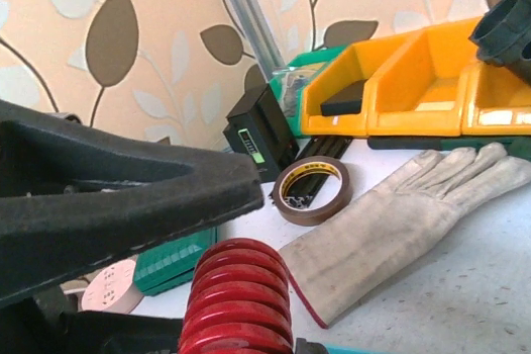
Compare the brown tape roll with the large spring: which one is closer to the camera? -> the large spring
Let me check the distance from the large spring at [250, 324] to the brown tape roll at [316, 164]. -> around 45.1 centimetres
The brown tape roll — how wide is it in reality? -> around 9.7 centimetres
